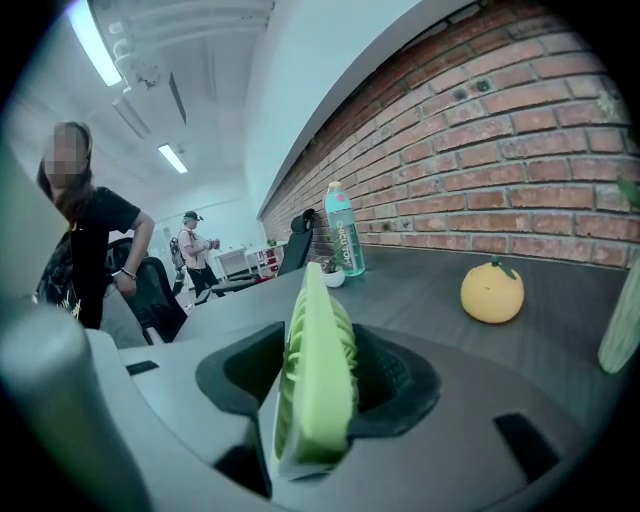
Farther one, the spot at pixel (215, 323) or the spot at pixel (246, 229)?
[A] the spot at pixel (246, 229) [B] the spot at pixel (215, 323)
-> A
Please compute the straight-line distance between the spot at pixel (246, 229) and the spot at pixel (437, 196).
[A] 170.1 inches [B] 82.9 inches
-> A
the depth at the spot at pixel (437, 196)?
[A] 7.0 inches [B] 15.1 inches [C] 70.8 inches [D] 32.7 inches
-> B
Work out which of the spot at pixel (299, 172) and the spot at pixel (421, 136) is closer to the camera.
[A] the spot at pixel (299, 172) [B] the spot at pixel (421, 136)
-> B
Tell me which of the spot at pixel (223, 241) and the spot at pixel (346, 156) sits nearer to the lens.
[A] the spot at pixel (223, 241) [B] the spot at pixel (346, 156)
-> B
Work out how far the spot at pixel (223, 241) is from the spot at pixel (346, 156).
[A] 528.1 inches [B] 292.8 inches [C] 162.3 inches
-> C
